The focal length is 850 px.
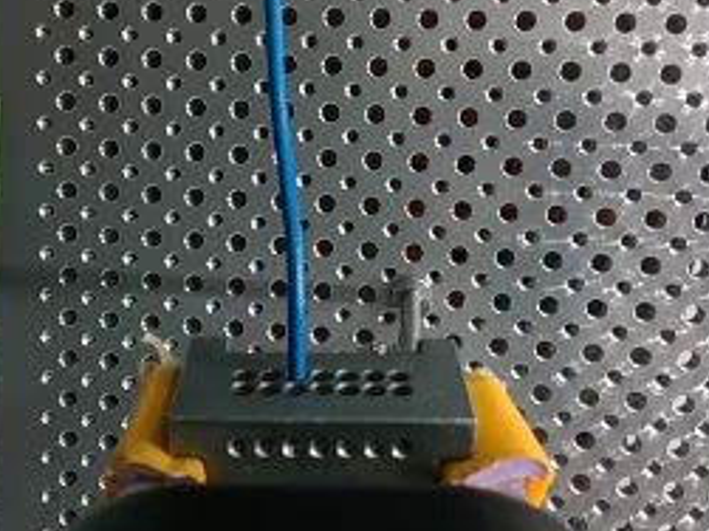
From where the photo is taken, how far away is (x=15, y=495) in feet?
1.348

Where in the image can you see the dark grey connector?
(317,399)

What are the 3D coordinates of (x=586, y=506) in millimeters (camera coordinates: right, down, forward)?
(104, 109, 390)

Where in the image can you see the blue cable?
[283,122]

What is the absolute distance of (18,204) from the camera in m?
0.389

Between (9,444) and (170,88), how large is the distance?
0.622 ft

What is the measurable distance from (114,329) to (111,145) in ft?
0.280

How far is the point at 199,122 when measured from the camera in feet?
1.235

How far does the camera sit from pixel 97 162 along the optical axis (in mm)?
383

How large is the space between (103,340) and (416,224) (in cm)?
15.6

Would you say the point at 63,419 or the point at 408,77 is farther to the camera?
the point at 63,419

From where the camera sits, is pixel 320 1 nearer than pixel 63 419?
Yes

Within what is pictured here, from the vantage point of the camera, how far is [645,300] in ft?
1.230

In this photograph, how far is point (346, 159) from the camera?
0.374m

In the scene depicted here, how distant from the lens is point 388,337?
0.386m

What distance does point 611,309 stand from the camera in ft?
1.235

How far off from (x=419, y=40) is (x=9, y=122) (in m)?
0.188

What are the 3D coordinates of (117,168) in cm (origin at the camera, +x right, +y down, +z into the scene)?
(-10.8, -4.4, 38.2)
